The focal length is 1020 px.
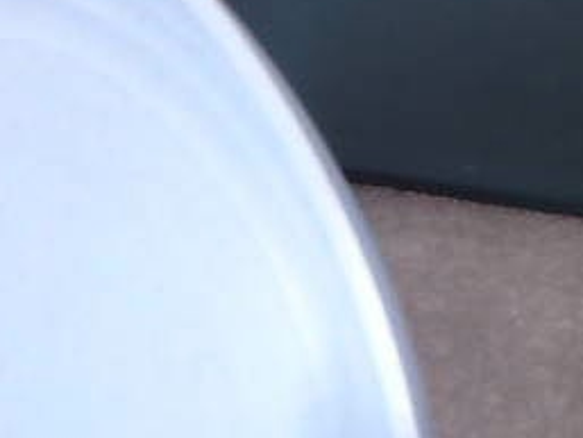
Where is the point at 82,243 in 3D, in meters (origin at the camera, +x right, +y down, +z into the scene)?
(-0.033, 0.004, 0.171)

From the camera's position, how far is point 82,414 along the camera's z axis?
177 mm

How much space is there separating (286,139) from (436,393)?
22.6 cm

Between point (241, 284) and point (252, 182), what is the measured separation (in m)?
0.016

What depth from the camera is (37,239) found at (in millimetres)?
176

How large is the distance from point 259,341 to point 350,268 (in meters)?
0.044

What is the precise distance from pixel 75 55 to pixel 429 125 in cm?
21.5

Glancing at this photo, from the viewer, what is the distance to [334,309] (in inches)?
5.73

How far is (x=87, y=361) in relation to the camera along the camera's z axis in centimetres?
17.5

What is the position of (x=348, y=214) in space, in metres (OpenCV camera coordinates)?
(0.006, -0.001, 0.115)

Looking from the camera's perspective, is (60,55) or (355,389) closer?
(355,389)

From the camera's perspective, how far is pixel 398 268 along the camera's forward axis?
351mm

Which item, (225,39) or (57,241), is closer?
(225,39)

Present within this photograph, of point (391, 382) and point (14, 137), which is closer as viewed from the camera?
point (391, 382)

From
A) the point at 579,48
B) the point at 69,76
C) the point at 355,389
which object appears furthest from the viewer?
the point at 579,48

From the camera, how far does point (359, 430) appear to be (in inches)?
5.69

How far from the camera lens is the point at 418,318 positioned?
0.341 m

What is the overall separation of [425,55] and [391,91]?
0.018 metres

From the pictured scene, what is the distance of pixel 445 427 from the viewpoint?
0.323 metres

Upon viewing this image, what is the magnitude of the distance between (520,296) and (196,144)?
0.654 ft

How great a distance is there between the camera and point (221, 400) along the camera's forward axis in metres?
0.161

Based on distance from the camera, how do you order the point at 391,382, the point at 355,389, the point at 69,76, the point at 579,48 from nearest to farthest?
1. the point at 391,382
2. the point at 355,389
3. the point at 69,76
4. the point at 579,48

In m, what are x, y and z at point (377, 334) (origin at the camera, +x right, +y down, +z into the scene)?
(0.010, 0.013, 0.114)
